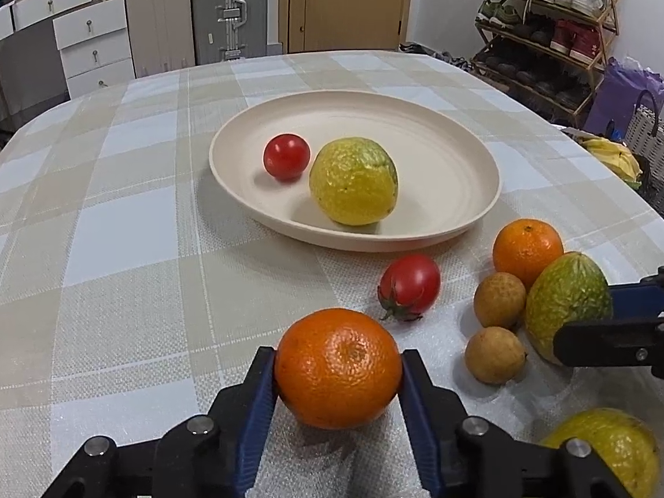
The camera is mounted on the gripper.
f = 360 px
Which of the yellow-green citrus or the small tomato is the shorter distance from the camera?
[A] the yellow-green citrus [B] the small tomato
A
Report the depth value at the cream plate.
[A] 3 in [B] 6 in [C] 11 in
C
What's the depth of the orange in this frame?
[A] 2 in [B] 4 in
B
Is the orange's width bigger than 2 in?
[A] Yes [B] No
B
